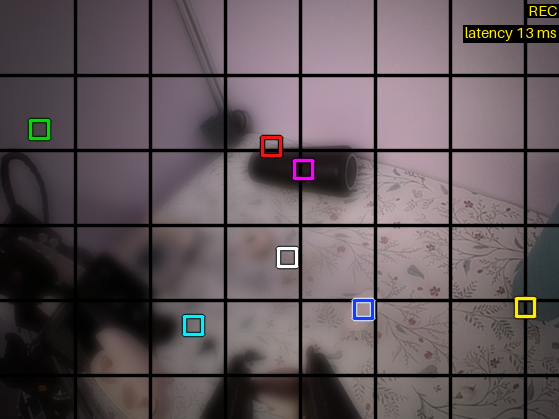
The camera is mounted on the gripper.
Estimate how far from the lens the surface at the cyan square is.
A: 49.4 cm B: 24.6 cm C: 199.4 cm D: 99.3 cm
A
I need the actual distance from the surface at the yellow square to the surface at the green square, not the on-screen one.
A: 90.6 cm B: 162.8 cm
A
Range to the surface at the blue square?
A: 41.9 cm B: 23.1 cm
A
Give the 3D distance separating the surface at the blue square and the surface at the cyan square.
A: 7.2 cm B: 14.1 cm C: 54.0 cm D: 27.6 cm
D
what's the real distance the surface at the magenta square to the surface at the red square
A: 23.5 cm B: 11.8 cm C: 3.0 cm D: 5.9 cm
A
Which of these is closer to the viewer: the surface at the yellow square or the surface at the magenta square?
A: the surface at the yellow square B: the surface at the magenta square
A
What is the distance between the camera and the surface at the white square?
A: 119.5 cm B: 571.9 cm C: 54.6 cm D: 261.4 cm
C
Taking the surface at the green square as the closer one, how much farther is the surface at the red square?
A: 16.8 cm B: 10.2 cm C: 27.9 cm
C
